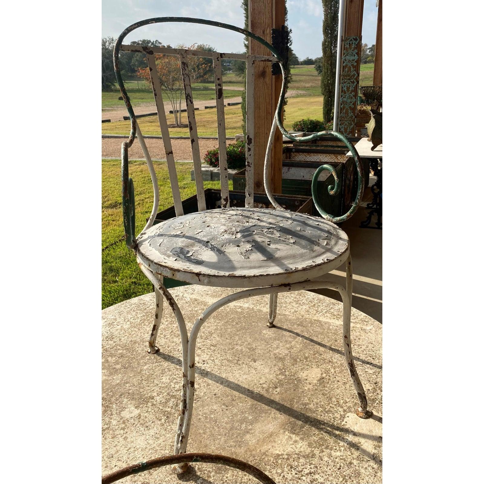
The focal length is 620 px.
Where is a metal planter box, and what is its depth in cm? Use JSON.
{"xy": [234, 201], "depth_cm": 218.6}
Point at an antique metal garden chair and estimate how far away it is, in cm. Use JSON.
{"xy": [232, 230], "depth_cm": 125.4}
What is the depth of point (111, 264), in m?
2.331
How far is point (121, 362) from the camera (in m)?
1.454
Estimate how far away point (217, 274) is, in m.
1.114
